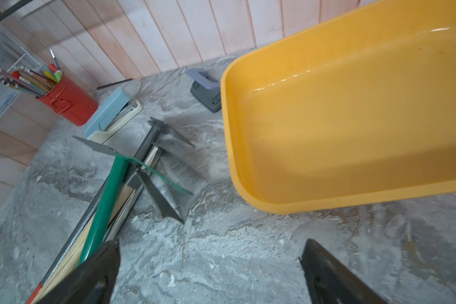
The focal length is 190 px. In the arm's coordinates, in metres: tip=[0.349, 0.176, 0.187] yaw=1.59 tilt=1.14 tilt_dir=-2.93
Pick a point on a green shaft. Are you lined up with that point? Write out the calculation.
Green shaft: pixel (114, 180)
Spot straight below the gripper: (269, 276)
Offset right in the picture: about -0.203 m
Offset up in the picture: about 0.116 m
Picture right, in the arm's axes = (cos(yaw), sin(yaw)) = (cos(1.59), sin(1.59)) = (-0.019, 1.000)
Picture up, in the arm's axes = (-sin(yaw), cos(yaw)) = (-1.000, -0.019)
Move = offset right * picture right + offset up * picture up = -0.203 * (-0.019, 1.000) + 0.116 * (-1.000, -0.019) = (-0.112, -0.205) m
Target = tip + move = (0.349, 0.176) + (-0.112, -0.205) = (0.237, -0.029) m
Length of the move = sqrt((-0.112)^2 + (-0.205)^2) = 0.234 m
Lined up (within 0.02 m)? 0.234 >= 0.02, so no
